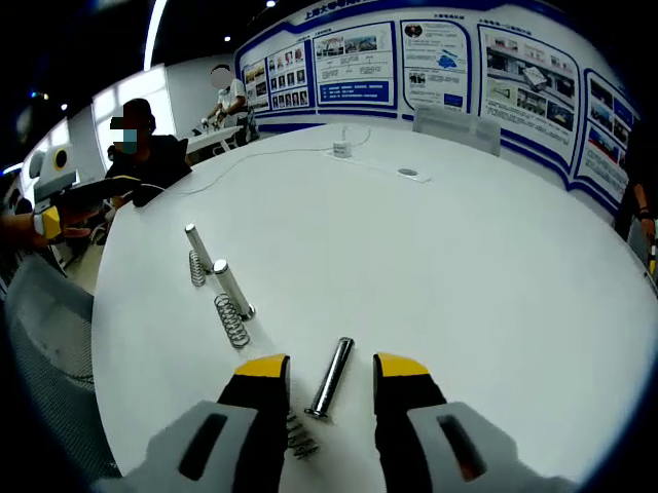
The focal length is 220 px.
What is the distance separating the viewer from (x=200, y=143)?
1598 millimetres

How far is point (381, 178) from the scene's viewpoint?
375 mm

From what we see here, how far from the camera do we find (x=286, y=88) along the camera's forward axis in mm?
2534

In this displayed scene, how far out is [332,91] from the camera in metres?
2.128

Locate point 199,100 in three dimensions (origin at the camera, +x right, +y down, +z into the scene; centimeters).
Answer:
(-261.1, -304.1, 283.3)

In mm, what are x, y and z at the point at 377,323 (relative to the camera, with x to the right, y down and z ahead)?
(35, 53, 158)

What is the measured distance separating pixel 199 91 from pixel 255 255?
4.781 metres

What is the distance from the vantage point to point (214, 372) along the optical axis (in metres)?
0.127

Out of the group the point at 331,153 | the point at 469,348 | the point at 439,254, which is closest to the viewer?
the point at 469,348

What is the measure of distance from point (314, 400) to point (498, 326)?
0.522ft

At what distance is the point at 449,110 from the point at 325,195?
0.883 meters

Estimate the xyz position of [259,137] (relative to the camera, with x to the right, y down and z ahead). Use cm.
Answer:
(-145.5, -233.7, 368.0)

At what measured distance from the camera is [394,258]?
212mm

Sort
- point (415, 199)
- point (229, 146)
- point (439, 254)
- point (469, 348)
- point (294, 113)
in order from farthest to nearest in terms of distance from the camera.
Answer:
point (294, 113)
point (229, 146)
point (415, 199)
point (439, 254)
point (469, 348)

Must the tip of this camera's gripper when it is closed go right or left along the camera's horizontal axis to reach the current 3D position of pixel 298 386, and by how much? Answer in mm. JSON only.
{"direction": "left", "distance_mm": 27}

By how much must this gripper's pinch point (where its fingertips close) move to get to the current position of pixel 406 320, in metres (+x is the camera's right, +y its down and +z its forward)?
(0.054, -0.010, 0.032)

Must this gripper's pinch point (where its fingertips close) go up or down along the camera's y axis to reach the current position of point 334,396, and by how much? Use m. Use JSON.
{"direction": "down", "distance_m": 0.030}

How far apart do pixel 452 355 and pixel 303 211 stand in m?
0.249

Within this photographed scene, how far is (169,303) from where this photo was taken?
0.177m

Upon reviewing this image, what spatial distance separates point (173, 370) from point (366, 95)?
8.548 ft

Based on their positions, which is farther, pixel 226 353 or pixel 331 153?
pixel 331 153

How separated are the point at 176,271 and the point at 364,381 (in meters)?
0.238

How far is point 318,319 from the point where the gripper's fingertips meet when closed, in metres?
0.043

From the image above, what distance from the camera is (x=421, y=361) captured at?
0.131 m

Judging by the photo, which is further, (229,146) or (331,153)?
(229,146)

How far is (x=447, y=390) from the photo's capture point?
0.110 meters
